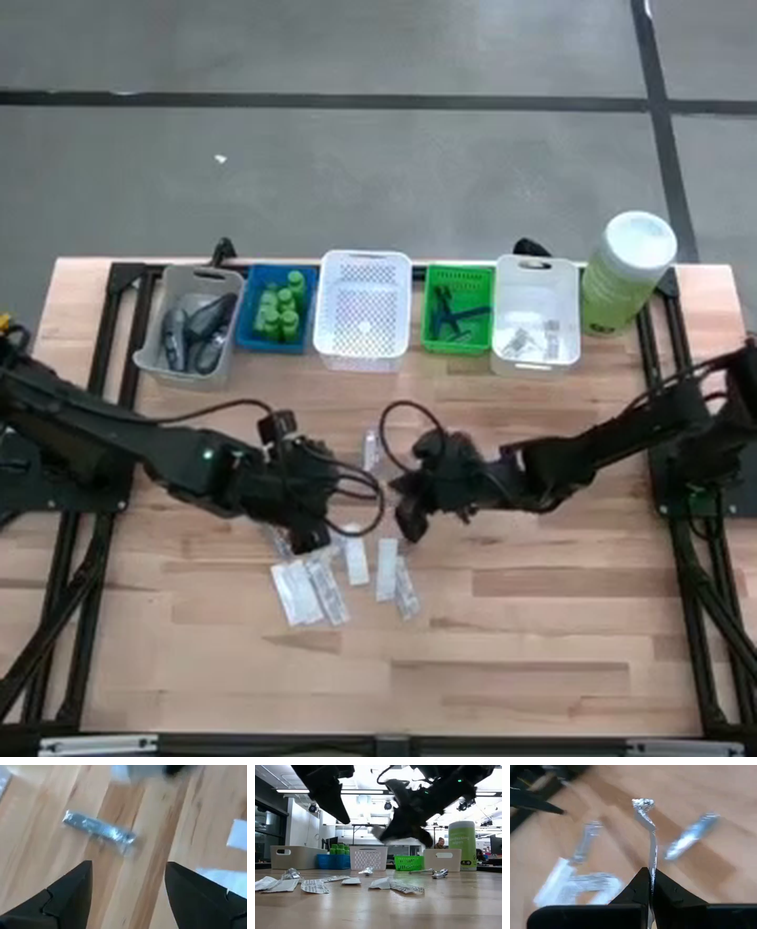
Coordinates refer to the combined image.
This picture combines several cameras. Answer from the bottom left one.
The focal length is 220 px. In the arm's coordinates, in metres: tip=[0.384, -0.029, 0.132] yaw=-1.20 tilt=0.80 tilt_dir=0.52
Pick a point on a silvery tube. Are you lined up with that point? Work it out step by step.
Silvery tube: at (98, 828)
Where the gripper would land, going straight down: (138, 907)
Error right in the image ≈ -0.037 m
Error up in the image ≈ 0.079 m
Image right, in the arm's axes = (cos(yaw), sin(yaw)) = (cos(-1.20), sin(-1.20)) = (0.362, -0.932)
Image up, in the arm's axes = (-sin(yaw), cos(yaw)) = (0.932, 0.362)
Move = error right × image right + error up × image up = -0.037 × (0.362, -0.932) + 0.079 × (0.932, 0.362) = (0.060, 0.063) m
New position = tip + move = (0.384, -0.029) + (0.060, 0.063) = (0.444, 0.034) m
Distance to move = √(0.060² + 0.063²) = 0.087 m
Lined up (within 0.02 m)? 0.087 ≥ 0.02, so no
